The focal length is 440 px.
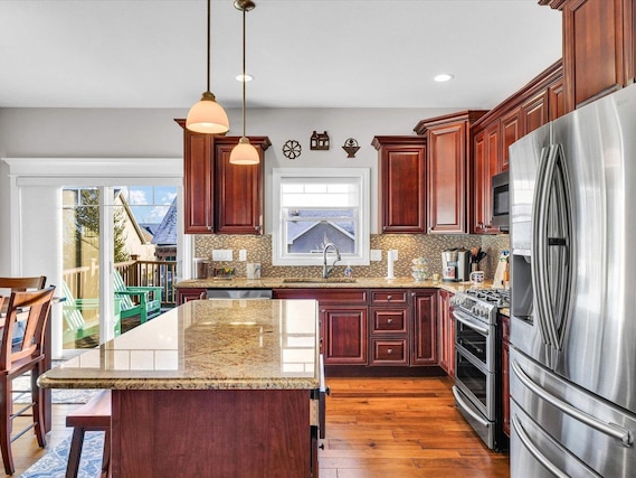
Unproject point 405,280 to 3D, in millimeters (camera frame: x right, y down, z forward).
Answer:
(893, 424, 4488)

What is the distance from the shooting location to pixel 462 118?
13.3 feet

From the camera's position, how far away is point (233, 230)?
441cm

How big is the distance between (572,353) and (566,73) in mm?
1300

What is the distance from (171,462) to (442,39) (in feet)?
10.00

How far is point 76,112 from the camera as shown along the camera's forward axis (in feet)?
15.4

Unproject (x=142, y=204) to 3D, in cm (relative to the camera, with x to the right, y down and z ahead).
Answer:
(-191, -38, 475)

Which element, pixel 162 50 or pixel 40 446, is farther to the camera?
pixel 162 50

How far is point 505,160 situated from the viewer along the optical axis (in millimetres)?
3398

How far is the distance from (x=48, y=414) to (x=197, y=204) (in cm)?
217

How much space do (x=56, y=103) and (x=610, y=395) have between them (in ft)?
17.0

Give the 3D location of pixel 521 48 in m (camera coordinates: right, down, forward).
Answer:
(1.51, -1.41, 3.25)

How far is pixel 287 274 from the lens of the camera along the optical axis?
15.4ft

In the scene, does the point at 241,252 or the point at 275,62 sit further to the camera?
the point at 241,252

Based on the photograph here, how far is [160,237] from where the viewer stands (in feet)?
15.7

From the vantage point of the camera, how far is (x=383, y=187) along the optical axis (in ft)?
14.6

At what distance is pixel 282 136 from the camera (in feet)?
15.4

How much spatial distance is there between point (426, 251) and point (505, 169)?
151cm

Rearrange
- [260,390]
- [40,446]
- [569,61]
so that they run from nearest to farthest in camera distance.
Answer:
[260,390] → [569,61] → [40,446]

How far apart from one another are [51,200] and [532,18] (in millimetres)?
4798

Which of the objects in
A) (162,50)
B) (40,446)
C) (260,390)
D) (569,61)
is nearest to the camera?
(260,390)

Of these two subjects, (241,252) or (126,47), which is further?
(241,252)

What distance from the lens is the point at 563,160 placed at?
1.62 m
